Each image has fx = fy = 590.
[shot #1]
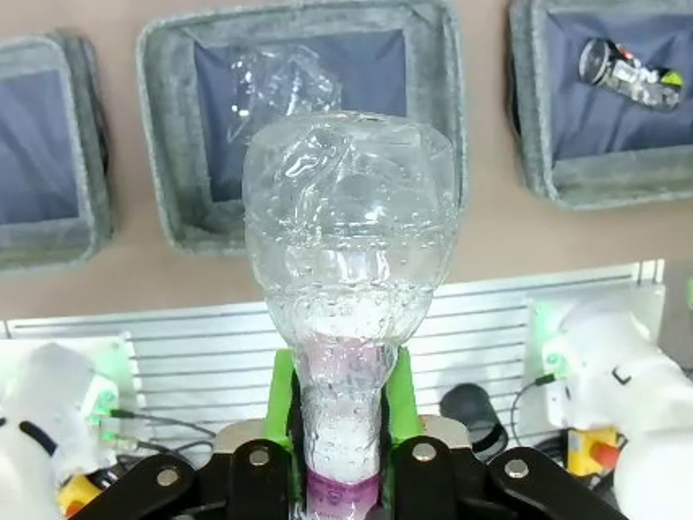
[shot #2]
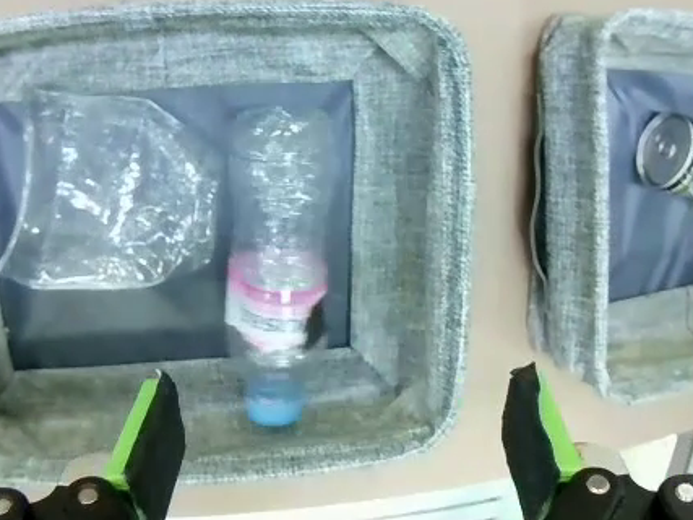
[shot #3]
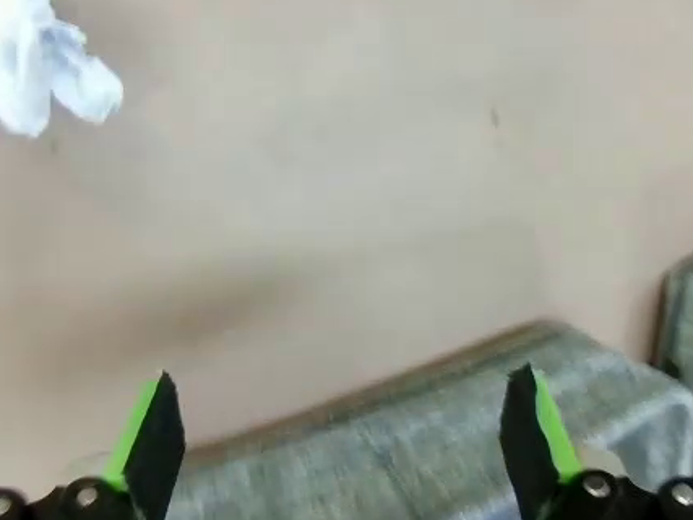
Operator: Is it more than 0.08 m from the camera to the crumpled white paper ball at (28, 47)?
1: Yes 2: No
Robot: 1
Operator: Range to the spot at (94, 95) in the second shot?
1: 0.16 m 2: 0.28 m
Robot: 2
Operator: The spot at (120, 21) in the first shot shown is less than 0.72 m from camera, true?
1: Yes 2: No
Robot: 1
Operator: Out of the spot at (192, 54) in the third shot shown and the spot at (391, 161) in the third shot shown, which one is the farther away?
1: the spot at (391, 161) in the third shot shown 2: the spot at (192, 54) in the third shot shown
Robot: 1
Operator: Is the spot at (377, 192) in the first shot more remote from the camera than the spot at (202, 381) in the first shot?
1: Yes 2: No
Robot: 2
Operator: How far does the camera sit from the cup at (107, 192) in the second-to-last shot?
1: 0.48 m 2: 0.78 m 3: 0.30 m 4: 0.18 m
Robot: 3
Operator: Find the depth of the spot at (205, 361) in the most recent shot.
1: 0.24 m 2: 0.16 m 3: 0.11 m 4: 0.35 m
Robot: 1
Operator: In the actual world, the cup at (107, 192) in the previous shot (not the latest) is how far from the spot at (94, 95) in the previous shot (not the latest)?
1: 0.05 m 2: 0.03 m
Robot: 1
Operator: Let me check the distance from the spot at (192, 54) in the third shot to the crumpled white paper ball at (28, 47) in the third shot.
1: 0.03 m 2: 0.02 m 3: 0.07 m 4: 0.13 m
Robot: 3
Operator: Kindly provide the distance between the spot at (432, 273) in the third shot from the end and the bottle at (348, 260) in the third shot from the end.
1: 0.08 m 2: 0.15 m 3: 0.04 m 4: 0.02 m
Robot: 4
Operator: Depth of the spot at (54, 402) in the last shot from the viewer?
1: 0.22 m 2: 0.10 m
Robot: 1
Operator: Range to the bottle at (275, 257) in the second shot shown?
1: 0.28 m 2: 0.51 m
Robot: 1
